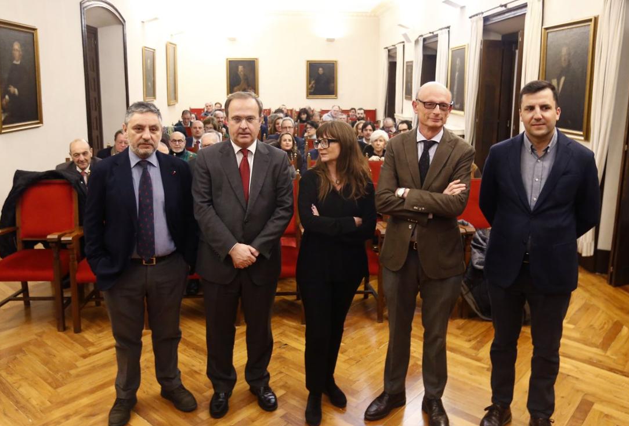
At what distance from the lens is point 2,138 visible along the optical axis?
703cm

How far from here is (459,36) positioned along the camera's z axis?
10691 mm

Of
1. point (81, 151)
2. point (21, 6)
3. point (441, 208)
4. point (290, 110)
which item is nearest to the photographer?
point (441, 208)

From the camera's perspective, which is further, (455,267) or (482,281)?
(482,281)

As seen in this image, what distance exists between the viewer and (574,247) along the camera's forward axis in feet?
9.73

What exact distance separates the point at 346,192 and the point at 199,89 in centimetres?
1727

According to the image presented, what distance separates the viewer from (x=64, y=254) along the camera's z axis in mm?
5044

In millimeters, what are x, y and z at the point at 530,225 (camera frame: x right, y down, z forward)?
(1150, 68, 2930)

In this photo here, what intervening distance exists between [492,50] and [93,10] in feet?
25.4

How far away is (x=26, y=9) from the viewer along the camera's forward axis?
7.67 m

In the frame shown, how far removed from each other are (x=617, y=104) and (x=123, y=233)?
5327 millimetres

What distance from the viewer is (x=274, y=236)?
3165mm

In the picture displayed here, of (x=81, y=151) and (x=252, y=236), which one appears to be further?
(x=81, y=151)

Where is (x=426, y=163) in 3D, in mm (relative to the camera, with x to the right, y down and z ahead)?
(631, -281, 3072)

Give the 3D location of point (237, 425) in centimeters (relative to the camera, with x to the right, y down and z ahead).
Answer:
(-47, 128, 327)

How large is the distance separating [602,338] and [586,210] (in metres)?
2.11

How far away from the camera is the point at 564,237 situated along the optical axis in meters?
2.91

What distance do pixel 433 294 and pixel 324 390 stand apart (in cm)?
102

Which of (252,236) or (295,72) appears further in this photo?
(295,72)

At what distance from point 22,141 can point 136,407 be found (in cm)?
557

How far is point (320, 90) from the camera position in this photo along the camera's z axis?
2012cm

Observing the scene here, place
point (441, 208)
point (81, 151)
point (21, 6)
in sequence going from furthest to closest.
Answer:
1. point (21, 6)
2. point (81, 151)
3. point (441, 208)

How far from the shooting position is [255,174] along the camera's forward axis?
10.4ft
